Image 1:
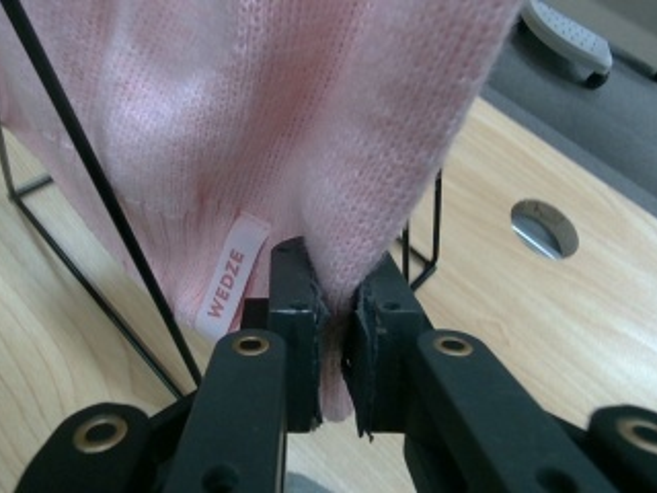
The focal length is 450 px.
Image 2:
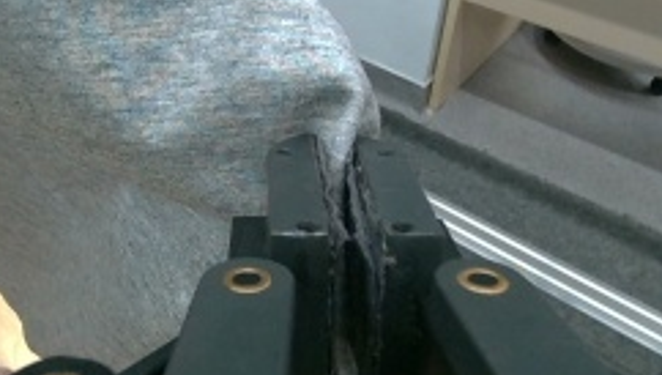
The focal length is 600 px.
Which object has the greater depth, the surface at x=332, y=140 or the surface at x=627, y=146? surface at x=627, y=146
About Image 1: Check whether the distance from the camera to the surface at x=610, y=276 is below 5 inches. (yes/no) No
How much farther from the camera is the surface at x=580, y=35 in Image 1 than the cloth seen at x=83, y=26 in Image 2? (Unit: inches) 56.6
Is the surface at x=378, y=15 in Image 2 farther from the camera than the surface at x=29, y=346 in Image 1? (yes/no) Yes
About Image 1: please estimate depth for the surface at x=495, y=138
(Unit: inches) 14.3
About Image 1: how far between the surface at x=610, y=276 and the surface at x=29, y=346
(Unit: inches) 13.7
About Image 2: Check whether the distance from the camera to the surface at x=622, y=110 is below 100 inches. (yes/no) Yes
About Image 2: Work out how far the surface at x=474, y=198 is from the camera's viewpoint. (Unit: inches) 53.2
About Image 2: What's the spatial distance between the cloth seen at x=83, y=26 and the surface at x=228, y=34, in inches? 1.0
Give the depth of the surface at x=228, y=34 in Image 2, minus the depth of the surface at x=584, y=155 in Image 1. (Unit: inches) -50.3
